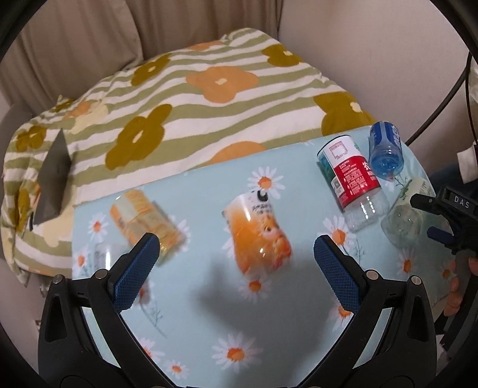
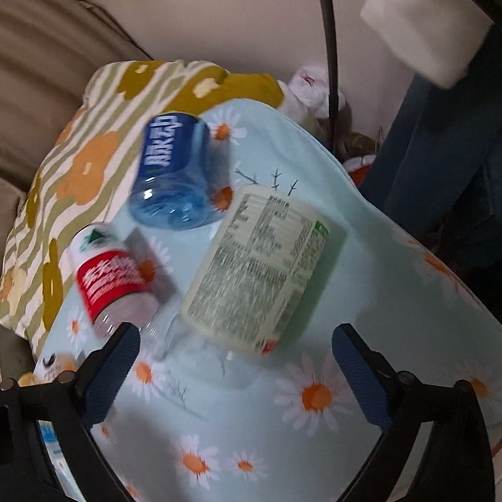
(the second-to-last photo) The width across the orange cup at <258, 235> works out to 5.0cm.
